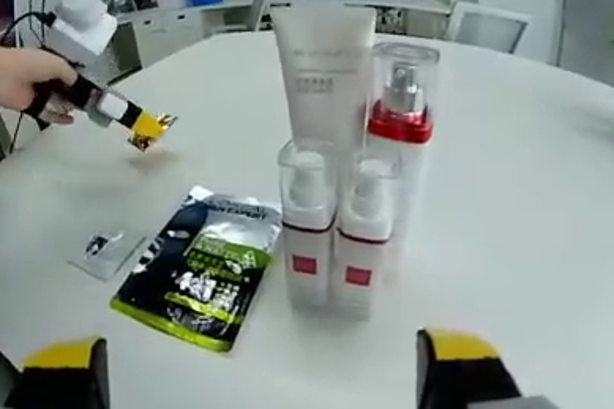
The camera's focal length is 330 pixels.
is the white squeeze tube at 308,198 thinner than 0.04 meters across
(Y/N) Y
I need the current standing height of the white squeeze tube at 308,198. approx. 0.120 meters
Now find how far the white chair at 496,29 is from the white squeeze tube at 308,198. approx. 1.244 meters
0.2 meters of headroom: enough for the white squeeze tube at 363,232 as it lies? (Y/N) Y
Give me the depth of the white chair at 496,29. approx. 0.876 meters
